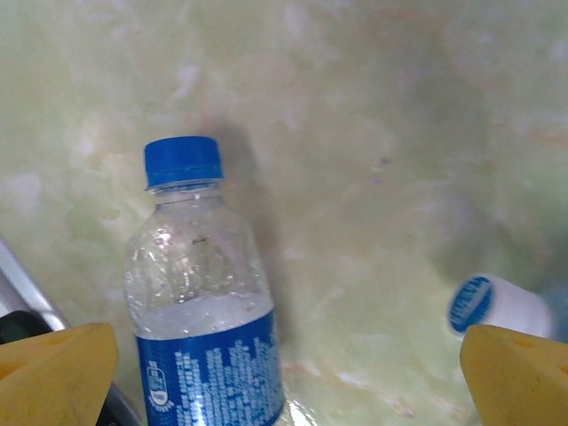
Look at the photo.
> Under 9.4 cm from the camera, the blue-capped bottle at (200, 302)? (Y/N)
N
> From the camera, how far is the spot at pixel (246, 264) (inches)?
5.3 in
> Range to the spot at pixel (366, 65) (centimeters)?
16.1 cm
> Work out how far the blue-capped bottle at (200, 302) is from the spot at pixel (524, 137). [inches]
6.4 in
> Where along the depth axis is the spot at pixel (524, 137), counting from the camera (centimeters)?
16.3 cm
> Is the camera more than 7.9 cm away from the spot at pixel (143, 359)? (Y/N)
Y
